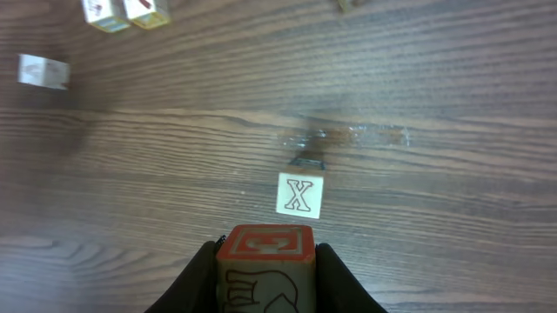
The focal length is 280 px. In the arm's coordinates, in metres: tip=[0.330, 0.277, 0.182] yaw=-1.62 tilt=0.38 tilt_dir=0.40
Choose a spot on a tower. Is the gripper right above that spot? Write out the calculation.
Tower: at (299, 195)
Spot straight below the gripper: (275, 258)
Error right in the picture ≈ -0.001 m
Error up in the picture ≈ -0.001 m
Picture right, in the arm's axes = (cos(yaw), sin(yaw)) = (cos(-1.62), sin(-1.62)) = (-0.049, -0.999)
Picture up, in the arm's axes = (-sin(yaw), cos(yaw)) = (0.999, -0.049)
Move = error right · picture right + error up · picture up = -0.001 · (-0.049, -0.999) + (-0.001) · (0.999, -0.049) = (-0.001, 0.001) m
New position = tip + move = (0.330, 0.277) + (-0.001, 0.001) = (0.329, 0.278) m
Distance to move = √((-0.001)² + 0.001²) = 0.001 m
Lined up (within 0.02 m)? 0.001 < 0.02, so yes
